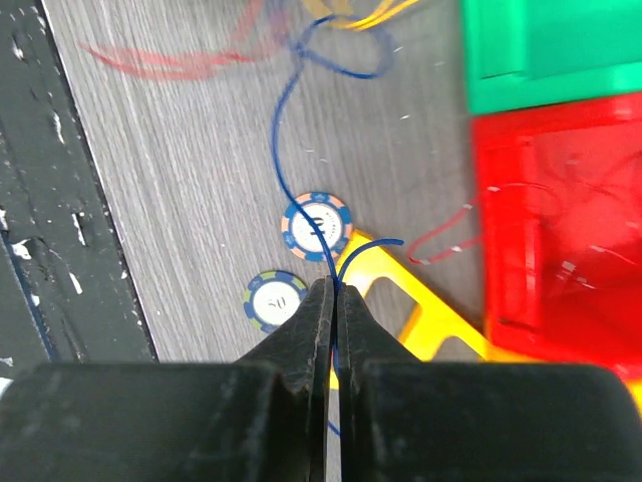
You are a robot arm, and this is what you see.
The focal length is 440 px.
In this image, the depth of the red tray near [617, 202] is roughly 238 mm.
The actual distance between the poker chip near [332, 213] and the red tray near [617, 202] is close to 163 mm.
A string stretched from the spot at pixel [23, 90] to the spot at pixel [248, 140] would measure 121 mm.
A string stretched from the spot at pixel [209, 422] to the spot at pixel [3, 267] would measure 285 mm.
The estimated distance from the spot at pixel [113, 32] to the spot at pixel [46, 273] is 142 mm.
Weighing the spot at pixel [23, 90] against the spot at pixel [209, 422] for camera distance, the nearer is the spot at pixel [209, 422].
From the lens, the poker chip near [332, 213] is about 245 mm away.
